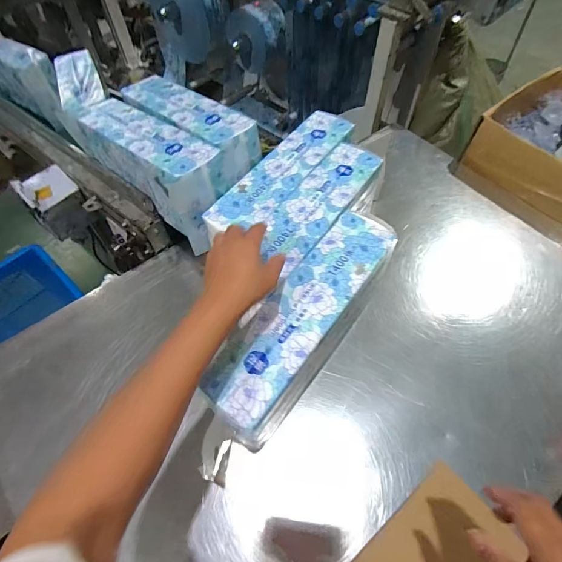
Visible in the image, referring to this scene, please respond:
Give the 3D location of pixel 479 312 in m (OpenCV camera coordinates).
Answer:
(0.366, 0.057, 0.653)

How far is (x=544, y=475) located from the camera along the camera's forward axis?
0.49 m

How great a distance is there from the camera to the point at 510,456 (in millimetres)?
506

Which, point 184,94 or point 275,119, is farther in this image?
point 275,119

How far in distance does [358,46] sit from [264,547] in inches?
54.29

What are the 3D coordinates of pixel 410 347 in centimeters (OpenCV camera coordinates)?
(22.3, 11.4, 61.3)

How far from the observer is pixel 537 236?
700 millimetres

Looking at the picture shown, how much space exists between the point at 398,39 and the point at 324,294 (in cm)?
94.9

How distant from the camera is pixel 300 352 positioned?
1.426ft

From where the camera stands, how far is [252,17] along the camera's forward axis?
144.9 cm

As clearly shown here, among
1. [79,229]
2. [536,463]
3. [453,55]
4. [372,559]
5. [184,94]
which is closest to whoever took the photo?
[372,559]

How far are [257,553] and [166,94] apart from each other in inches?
30.65

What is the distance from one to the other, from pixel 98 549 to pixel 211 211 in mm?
431

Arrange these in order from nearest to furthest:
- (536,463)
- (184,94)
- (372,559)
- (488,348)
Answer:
(372,559)
(536,463)
(488,348)
(184,94)

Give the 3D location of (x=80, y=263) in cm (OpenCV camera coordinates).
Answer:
(-89.4, -8.0, 158.2)

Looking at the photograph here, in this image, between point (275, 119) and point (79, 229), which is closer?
point (79, 229)

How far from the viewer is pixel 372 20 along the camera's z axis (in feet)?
3.58

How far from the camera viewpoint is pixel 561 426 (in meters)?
0.53

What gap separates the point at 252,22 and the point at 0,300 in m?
1.41

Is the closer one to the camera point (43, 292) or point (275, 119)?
point (43, 292)

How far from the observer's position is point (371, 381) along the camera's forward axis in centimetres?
57.1

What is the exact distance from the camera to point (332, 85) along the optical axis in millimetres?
1358

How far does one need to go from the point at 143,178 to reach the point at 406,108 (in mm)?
1252
